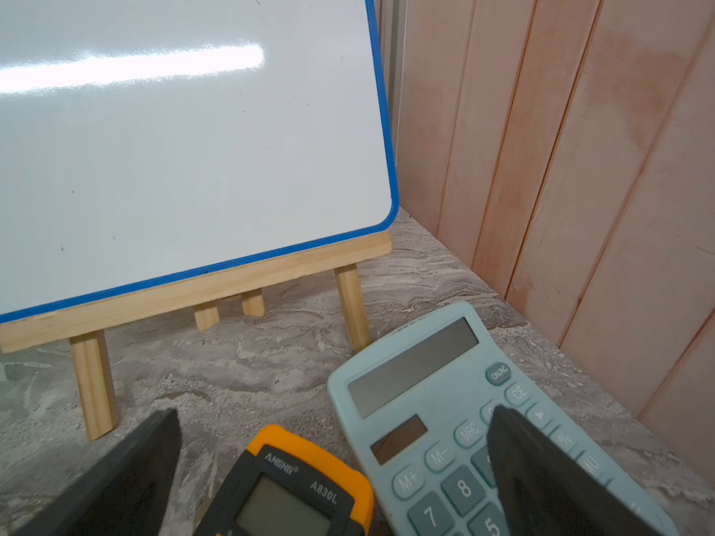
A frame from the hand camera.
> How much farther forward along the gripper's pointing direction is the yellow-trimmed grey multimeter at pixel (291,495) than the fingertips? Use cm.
Around 3.3 cm forward.
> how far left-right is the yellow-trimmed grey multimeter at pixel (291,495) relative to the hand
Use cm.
About 2.3 cm left, I think.
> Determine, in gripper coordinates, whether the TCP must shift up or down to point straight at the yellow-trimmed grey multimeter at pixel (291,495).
Move the gripper down.
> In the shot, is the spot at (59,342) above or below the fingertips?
In the shot, the spot at (59,342) is above the fingertips.
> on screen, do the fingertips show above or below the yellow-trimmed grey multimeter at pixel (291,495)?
In the image, the fingertips are above the yellow-trimmed grey multimeter at pixel (291,495).
